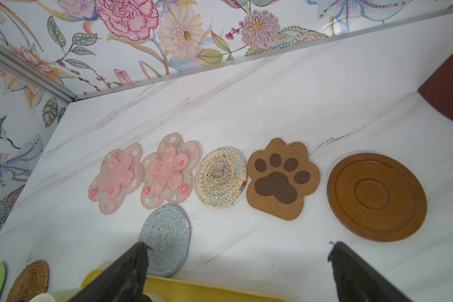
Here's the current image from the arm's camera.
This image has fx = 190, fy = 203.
**Question:** Is the dark wooden round coaster at <376, 197> leftward or rightward of the gripper?
**Answer:** right

**Question:** Is the yellow tray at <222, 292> leftward or rightward of the gripper?
**Answer:** left

**Question:** Is the beige woven round coaster at <220, 177> leftward or rightward of the gripper?
**Answer:** left

**Question:** Is the brown cork paw-print coaster at <282, 179> leftward or rightward of the gripper?
**Answer:** right

**Question:** Is the grey speckled woven round coaster at <165, 237> leftward or rightward of the gripper?
**Answer:** left

